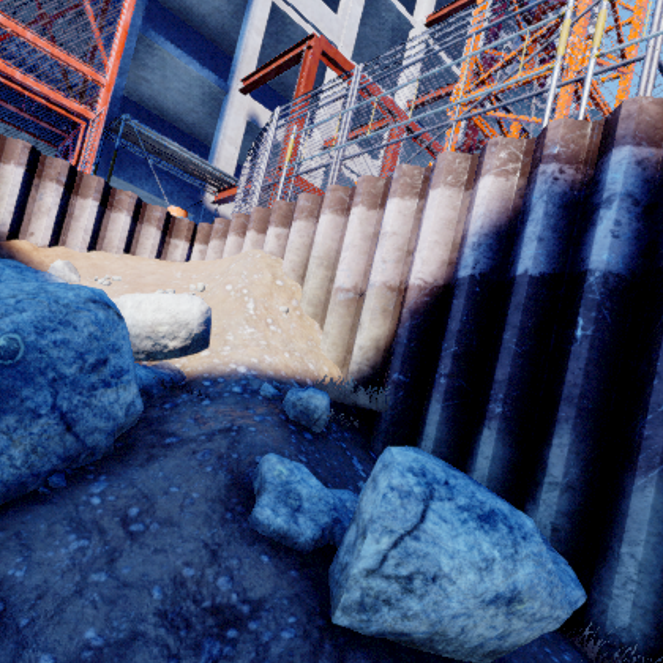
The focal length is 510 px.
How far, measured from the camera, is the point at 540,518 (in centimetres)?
341

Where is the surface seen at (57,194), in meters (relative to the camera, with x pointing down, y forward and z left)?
(-1.85, 6.80, 3.76)

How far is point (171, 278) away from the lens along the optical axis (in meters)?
6.62

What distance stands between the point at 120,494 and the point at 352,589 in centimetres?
127

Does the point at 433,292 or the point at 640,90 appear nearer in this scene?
the point at 433,292

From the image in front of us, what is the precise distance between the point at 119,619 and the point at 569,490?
2.86 meters

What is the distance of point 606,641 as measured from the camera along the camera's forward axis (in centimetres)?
295

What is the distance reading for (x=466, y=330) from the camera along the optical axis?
4.30m

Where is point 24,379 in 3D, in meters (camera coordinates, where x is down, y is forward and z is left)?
(0.23, 2.29, 1.48)

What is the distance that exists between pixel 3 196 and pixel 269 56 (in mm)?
18477

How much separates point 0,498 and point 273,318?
3427 mm

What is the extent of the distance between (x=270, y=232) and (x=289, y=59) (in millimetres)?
11547

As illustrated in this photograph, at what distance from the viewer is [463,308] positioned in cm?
433

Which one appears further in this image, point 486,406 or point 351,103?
point 351,103

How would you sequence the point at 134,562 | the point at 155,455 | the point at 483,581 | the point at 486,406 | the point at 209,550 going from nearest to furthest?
the point at 483,581, the point at 134,562, the point at 209,550, the point at 155,455, the point at 486,406

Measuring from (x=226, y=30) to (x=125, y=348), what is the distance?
22029 mm

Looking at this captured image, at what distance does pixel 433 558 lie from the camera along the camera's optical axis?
6.15 feet

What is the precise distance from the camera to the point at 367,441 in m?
4.56

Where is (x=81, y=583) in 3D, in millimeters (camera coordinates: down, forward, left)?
(1030, 1875, 1024)

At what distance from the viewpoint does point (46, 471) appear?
7.79ft

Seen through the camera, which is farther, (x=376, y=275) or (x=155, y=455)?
(x=376, y=275)

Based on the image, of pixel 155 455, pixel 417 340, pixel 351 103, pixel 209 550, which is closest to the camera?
pixel 209 550

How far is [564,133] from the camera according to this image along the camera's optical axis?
422 cm
